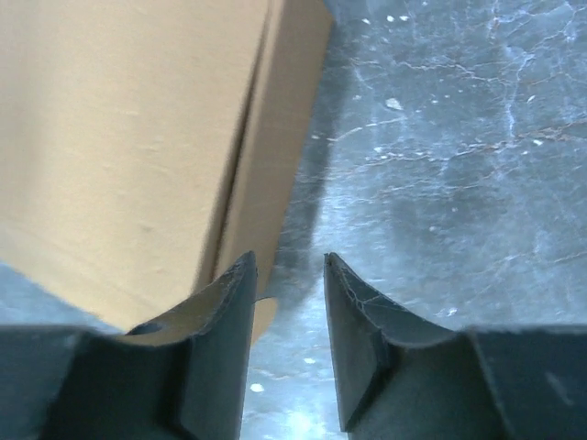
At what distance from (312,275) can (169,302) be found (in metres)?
0.094

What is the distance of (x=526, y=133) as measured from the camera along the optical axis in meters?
0.179

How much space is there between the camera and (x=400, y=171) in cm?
20.7

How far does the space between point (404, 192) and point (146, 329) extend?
0.556ft

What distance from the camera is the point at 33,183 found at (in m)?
0.229

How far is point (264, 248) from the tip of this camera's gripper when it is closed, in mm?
80

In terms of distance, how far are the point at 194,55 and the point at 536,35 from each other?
6.51 inches

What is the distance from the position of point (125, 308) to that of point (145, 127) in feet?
0.338

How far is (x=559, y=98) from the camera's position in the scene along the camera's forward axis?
171 mm

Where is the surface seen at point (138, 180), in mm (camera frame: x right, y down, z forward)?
(-83, -22, 190)

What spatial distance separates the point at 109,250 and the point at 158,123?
8.0 cm

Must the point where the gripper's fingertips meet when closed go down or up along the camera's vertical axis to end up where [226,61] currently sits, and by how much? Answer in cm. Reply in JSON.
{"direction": "up", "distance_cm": 9.1}

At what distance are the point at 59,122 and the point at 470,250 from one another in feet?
0.830

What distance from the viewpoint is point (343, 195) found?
0.734ft

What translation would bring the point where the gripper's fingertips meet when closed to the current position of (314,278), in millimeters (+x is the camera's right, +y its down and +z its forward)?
(16, 21, 91)

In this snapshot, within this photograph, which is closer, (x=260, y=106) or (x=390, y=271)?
(x=260, y=106)

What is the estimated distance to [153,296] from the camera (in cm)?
19.4

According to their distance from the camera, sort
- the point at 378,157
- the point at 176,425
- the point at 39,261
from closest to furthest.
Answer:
the point at 176,425 → the point at 378,157 → the point at 39,261

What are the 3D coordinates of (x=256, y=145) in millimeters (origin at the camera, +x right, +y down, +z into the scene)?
(-18, -37, 175)

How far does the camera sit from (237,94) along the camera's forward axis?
163 millimetres

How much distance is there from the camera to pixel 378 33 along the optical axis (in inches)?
7.93

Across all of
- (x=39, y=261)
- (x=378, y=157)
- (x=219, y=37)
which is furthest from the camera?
(x=39, y=261)

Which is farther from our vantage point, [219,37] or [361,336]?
[219,37]

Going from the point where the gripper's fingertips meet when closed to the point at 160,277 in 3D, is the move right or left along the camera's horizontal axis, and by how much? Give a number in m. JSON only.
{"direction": "left", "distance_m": 0.069}

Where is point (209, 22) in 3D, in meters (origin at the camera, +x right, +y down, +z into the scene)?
(-0.040, -0.094, 0.169)

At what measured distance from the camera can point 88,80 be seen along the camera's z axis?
0.203 m

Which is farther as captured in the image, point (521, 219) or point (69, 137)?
point (69, 137)
